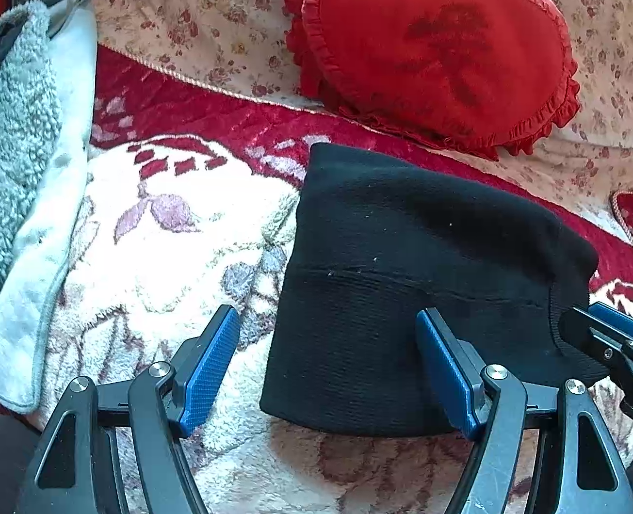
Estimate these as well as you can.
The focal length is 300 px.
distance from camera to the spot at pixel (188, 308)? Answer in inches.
6
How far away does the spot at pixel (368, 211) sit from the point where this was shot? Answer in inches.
6
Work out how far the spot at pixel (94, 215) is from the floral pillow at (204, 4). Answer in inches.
15
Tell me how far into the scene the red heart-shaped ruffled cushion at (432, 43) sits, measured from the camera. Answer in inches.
10
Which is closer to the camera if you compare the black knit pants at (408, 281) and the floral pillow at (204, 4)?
black knit pants
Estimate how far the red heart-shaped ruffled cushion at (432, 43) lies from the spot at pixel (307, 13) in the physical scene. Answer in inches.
6
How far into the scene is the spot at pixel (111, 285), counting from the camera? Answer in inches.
7
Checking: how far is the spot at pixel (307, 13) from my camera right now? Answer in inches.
10
